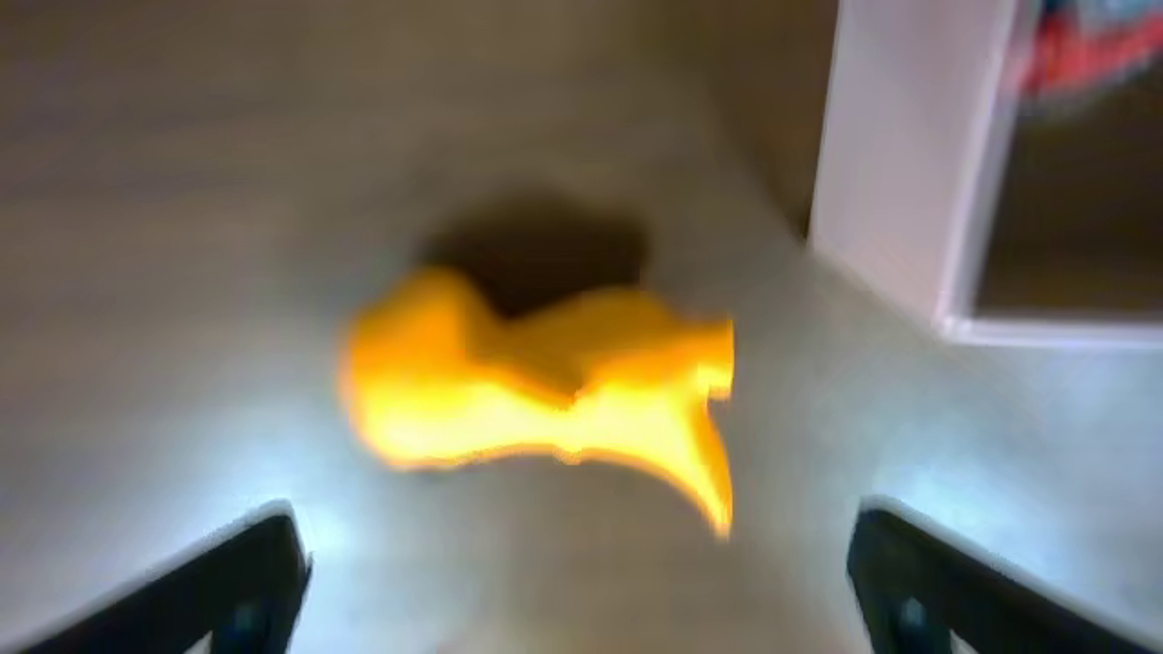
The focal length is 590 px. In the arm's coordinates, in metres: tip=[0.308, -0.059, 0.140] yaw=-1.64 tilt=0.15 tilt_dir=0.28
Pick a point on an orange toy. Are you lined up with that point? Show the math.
Orange toy: pixel (578, 382)
Spot straight below the gripper: (599, 333)
Gap right in the image ≈ -0.006 m
Gap up in the image ≈ -0.012 m
Image right, in the arm's axes = (cos(yaw), sin(yaw)) = (cos(-1.64), sin(-1.64)) = (-0.069, -0.998)
Image up, in the arm's axes = (-sin(yaw), cos(yaw)) = (0.998, -0.069)
Move = gap right × image right + gap up × image up = -0.006 × (-0.069, -0.998) + (-0.012) × (0.998, -0.069) = (-0.012, 0.007) m
Target = tip + move = (0.308, -0.059) + (-0.012, 0.007) = (0.296, -0.052) m
Length of the move = √((-0.012)² + 0.007²) = 0.014 m
Lined up (within 0.02 m)? 0.014 < 0.02, so yes
